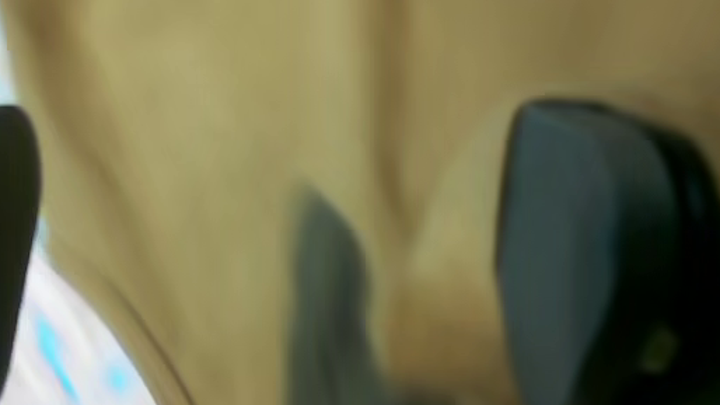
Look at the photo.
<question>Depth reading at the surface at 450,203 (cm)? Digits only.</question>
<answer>18.9</answer>
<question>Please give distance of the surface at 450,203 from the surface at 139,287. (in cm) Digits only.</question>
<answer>9.7</answer>
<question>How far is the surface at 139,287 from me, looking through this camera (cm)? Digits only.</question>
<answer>22.3</answer>
